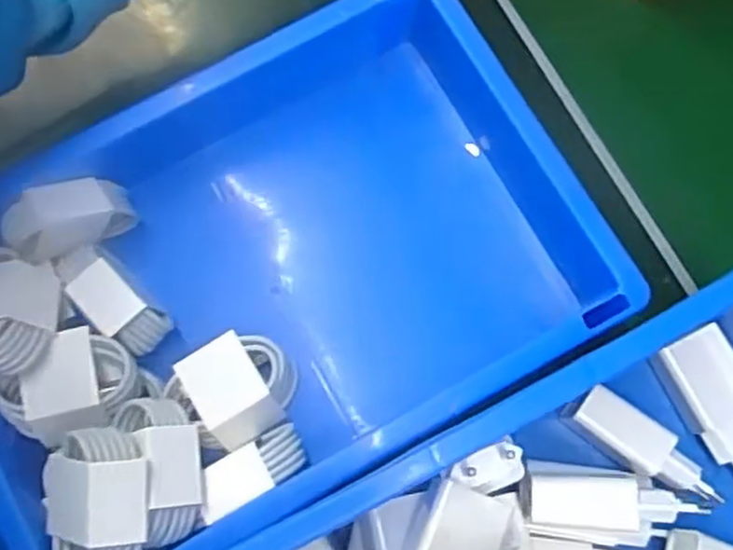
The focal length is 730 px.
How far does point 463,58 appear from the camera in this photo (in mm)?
402

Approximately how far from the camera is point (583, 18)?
1.589 ft

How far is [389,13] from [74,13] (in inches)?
6.37

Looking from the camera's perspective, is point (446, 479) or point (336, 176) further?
point (336, 176)

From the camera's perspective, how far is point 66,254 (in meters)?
0.378

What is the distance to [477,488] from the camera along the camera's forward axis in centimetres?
31.6

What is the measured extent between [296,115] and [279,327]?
0.120 metres

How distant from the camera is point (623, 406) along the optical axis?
359 millimetres

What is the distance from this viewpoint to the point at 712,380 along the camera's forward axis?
1.224 ft

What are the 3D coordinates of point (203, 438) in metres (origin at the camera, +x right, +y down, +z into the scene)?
(-0.081, 0.081, 0.362)

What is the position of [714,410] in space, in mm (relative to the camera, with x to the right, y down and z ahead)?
(177, 69, 370)

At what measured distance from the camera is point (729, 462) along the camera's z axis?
370mm

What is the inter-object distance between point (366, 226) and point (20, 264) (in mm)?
179

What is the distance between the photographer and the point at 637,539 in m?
0.365

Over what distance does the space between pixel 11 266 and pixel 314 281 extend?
0.153m

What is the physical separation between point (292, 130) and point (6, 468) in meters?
0.225

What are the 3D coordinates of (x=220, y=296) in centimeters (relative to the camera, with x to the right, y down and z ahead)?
(-8.0, 1.2, 40.0)

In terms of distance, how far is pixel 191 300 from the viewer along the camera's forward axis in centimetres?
39.9

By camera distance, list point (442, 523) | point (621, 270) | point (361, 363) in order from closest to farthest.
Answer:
point (442, 523), point (621, 270), point (361, 363)

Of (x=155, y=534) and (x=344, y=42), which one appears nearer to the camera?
(x=155, y=534)

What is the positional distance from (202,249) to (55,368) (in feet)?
0.321

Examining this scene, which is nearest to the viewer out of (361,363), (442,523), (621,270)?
(442,523)

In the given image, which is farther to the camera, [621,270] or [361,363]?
[361,363]
